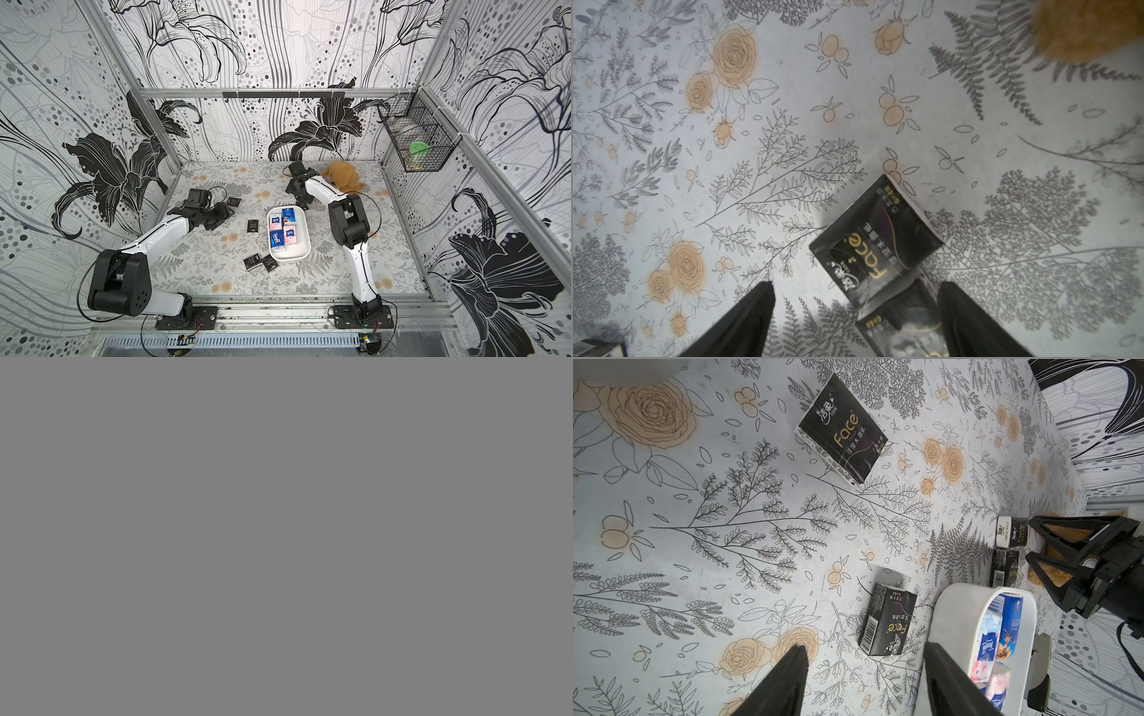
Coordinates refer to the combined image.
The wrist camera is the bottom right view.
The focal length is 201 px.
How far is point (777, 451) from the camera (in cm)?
15.2
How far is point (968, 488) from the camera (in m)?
0.284
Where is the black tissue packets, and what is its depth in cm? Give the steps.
Location: (842, 428)
Endpoints: (821, 455), (865, 410)
Size in pixels = √((865 - 821)² + (455 - 410)²) = 63 px
True size ≈ 4.9 cm
Depth = focal length · true size / size in pixels = 201 · 4.9 / 63 = 15.6 cm
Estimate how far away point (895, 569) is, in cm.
22.7
